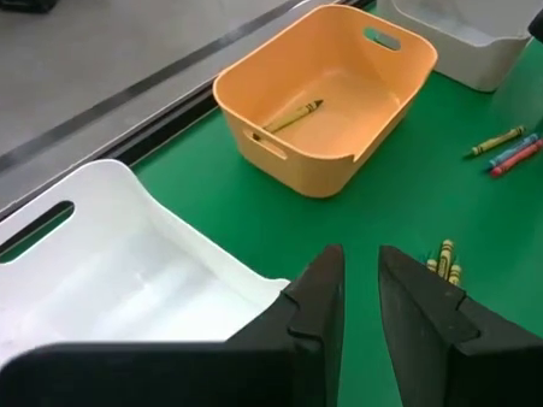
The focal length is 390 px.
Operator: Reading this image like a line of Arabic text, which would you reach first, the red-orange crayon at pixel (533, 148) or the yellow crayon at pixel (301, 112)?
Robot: the red-orange crayon
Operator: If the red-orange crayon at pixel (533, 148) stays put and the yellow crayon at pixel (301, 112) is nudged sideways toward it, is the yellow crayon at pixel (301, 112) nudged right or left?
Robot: right
